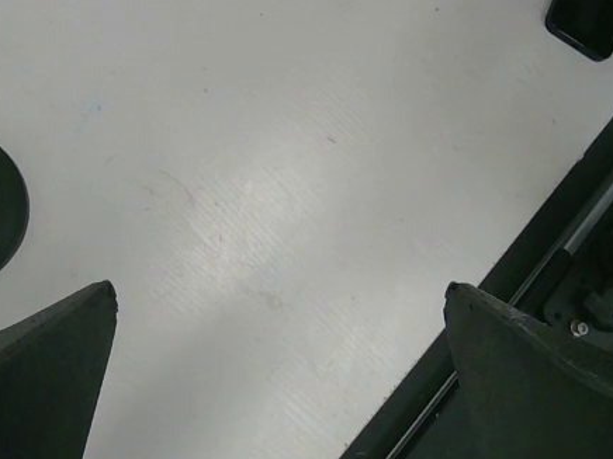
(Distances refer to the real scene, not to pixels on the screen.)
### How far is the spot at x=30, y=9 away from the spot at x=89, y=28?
That's roughly 4.1 cm.

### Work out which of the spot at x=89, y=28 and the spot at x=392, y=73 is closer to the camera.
The spot at x=89, y=28 is nearer.

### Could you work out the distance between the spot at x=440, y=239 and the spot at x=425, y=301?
About 5.1 cm apart.

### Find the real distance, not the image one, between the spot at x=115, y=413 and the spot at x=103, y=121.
They're about 20.0 cm apart.

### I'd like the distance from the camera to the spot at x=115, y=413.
Depth: 36.1 cm.

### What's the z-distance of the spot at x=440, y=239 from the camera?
44.6 cm from the camera.

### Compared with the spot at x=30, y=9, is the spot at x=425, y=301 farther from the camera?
yes

